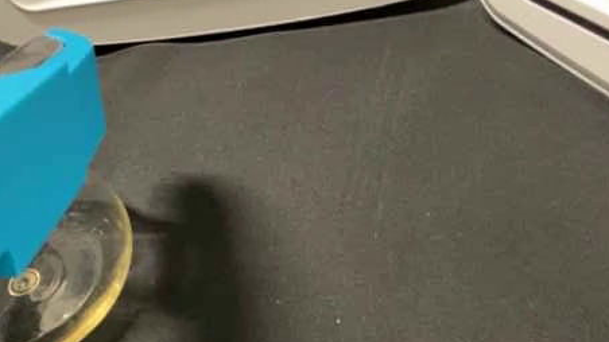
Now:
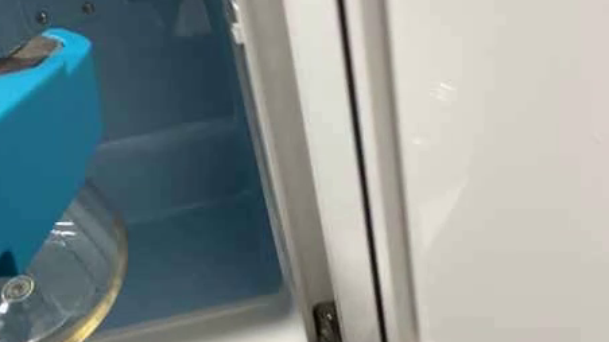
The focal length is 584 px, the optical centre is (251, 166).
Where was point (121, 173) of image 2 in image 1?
out of view
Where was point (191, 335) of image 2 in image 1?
out of view
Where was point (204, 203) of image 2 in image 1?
out of view
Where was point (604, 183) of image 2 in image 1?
out of view
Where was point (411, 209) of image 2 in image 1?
out of view
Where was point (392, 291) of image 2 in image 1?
out of view
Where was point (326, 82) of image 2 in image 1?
out of view
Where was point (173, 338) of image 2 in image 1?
out of view
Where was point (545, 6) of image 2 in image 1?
out of view
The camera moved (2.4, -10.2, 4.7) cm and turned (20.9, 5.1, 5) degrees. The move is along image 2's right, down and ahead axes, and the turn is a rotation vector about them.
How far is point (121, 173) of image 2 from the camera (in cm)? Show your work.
Match in image 1: out of view, so can't triangulate
Depth by eye ≈ 41.7 cm
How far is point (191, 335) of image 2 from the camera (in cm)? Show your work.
Match in image 1: out of view, so can't triangulate
Depth by eye ≈ 30.9 cm
